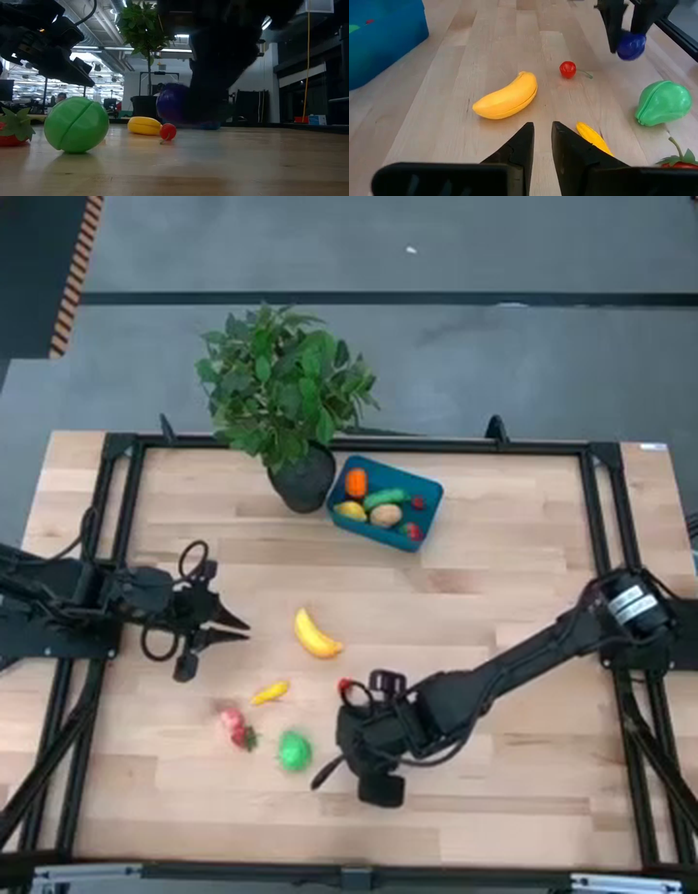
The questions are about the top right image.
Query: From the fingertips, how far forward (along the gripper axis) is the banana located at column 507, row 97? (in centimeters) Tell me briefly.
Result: Approximately 9.7cm.
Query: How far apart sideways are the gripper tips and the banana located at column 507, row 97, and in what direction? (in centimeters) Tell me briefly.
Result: Approximately 3.1cm to the left.
